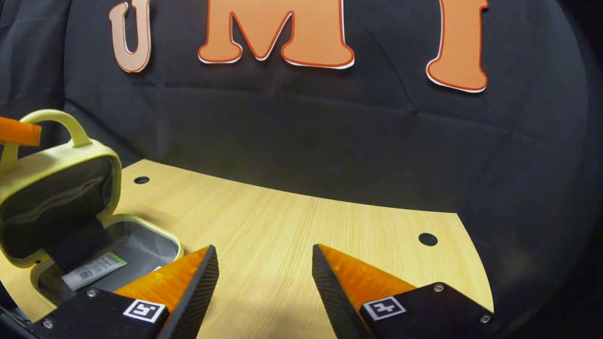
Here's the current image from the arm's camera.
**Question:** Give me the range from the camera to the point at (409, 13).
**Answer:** approximately 0.355 m

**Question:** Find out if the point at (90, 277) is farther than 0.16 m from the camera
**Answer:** yes

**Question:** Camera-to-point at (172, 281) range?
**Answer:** approximately 0.096 m

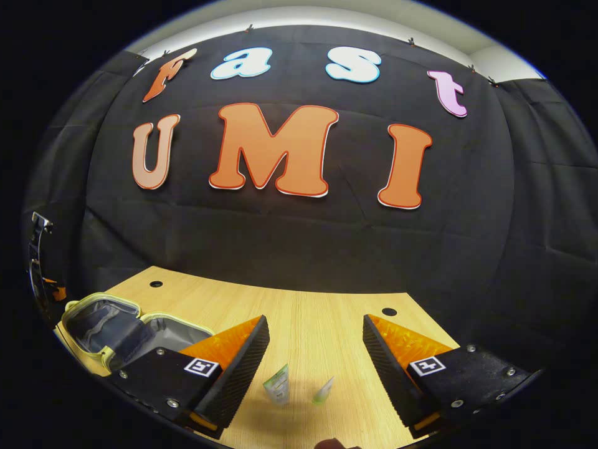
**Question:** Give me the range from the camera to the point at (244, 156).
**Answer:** approximately 0.587 m

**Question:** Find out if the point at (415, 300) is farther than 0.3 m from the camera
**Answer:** yes

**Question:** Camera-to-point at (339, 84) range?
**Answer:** approximately 0.501 m

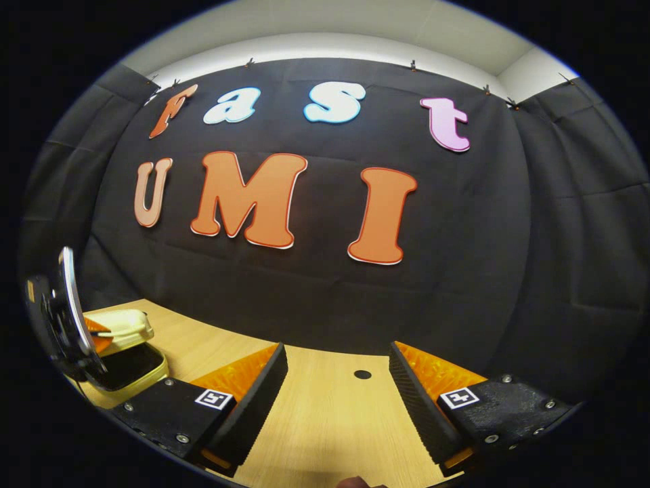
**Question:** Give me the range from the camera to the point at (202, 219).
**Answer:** approximately 0.666 m

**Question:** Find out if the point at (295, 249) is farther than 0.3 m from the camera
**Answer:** yes

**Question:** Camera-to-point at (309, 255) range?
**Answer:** approximately 0.638 m

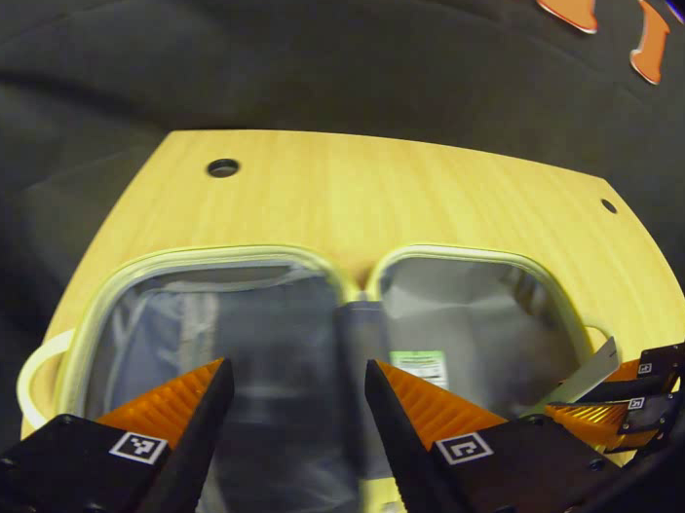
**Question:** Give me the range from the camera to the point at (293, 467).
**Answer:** approximately 0.178 m

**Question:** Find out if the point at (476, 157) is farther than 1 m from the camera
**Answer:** no

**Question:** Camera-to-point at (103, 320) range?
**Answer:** approximately 0.206 m

